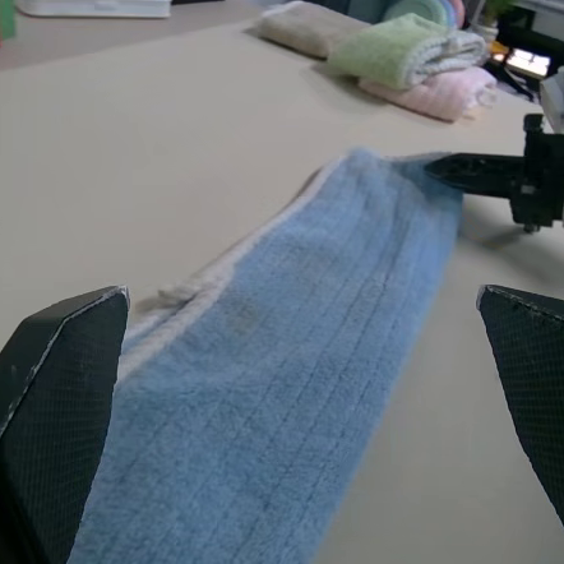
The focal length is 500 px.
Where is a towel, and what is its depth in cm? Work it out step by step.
Pixel: (259, 373)
Endpoints: (145, 316), (377, 421)
Span in the image = √((377 - 145)² + (421 - 316)²) = 255 px
Physical span ≈ 11.6 cm
Depth = focal length · physical span / span in the image = 500 · 11.6 / 255 = 22.7 cm
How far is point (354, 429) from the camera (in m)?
0.211
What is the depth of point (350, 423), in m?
0.213
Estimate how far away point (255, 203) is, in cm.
34.6
